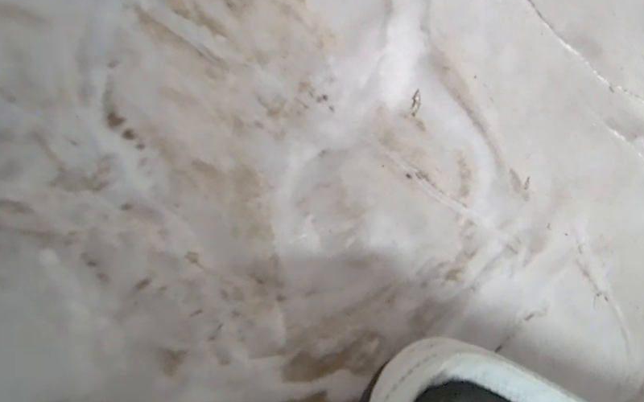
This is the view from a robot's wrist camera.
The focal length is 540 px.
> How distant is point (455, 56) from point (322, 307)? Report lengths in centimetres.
Around 6.6 centimeters
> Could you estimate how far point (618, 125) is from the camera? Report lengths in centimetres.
Around 14.7 centimeters
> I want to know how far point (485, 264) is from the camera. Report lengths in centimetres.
Around 13.2 centimeters
